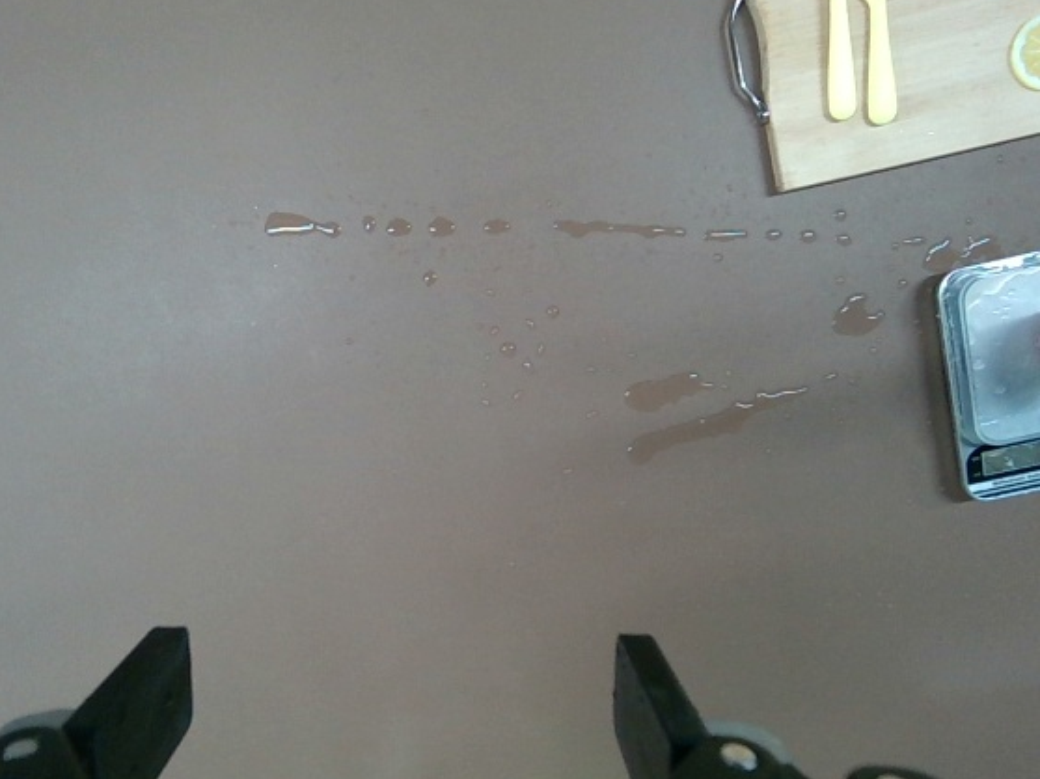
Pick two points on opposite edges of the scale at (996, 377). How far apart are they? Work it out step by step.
Physical span ≈ 20.6 cm
Opposite edges: (987, 261), (987, 500)
Apparent span = 500 − 261 = 239 px
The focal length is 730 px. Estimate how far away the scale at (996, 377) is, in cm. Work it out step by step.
Depth = focal length × physical span / apparent span = 730 × 20.6 / 239 = 62.9 cm
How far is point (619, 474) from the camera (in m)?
0.65
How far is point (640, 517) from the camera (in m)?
0.65
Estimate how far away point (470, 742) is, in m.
0.68
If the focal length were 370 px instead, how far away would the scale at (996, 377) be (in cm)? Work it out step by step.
Depth = focal length × physical span / apparent span = 370 × 20.6 / 239 = 31.9 cm
